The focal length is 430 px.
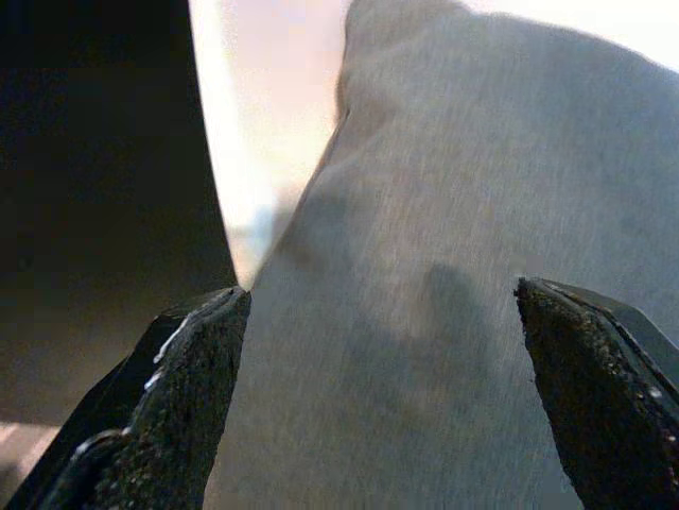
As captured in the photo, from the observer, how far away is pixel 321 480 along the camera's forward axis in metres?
0.137

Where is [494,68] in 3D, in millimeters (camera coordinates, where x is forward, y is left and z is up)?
(208, -73, 89)

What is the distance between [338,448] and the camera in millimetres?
140

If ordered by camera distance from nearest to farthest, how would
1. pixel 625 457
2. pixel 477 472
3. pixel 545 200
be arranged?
pixel 625 457
pixel 477 472
pixel 545 200

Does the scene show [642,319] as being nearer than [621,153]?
Yes

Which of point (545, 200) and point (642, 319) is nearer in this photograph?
point (642, 319)

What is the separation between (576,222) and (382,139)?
0.089 m

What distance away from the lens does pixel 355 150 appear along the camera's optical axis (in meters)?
0.204

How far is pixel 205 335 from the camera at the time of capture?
7.8 centimetres

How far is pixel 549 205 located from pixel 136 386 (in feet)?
0.519

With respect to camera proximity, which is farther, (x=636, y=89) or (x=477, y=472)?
(x=636, y=89)

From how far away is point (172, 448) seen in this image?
67mm

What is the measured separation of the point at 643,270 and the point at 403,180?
0.097 m

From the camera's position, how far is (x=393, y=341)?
0.497 feet

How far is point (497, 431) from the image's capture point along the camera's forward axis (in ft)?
0.439

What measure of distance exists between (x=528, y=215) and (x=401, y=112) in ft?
0.252

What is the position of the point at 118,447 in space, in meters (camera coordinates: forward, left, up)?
(0.059, 0.031, -0.027)

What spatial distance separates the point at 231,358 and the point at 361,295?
0.073 metres

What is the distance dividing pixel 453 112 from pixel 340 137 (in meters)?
0.055

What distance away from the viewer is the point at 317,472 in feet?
0.452

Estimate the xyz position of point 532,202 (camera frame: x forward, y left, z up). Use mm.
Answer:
(170, -75, 20)

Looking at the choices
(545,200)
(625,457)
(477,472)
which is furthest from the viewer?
(545,200)

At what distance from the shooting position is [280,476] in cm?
13.9
